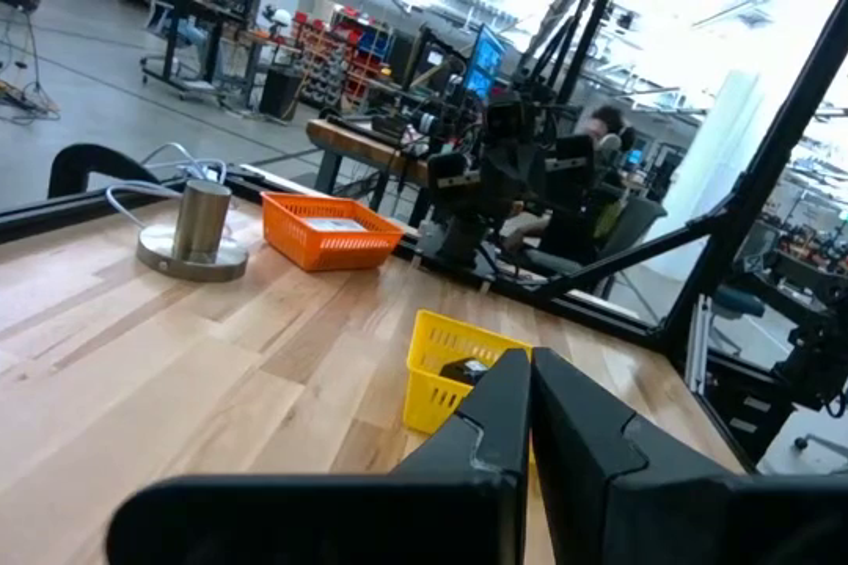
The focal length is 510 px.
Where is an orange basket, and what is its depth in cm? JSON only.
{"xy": [319, 250], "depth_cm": 59.0}
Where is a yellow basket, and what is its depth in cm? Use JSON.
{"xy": [448, 339], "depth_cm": 49.1}
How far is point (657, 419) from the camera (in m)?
0.600
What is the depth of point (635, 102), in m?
4.432
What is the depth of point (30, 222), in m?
0.448
